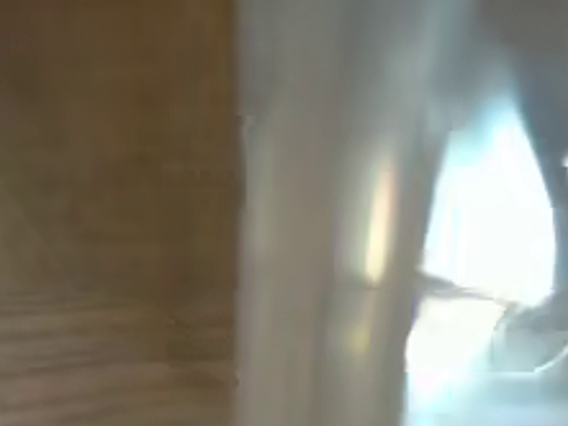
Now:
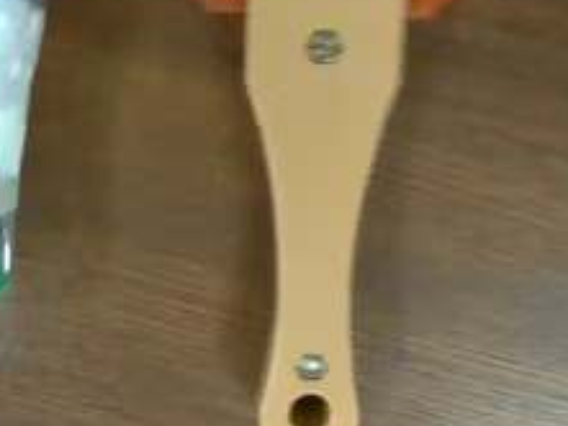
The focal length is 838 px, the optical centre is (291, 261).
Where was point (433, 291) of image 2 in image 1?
out of view
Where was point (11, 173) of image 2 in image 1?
out of view
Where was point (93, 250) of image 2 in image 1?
out of view
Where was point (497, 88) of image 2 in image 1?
out of view
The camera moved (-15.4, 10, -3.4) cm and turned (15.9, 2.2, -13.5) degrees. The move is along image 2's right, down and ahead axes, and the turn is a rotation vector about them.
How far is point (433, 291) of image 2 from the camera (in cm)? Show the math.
In image 1: out of view, so can't triangulate
Estimated depth ≈ 21.8 cm
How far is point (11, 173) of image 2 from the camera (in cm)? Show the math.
In image 1: out of view, so can't triangulate
Estimated depth ≈ 19.5 cm
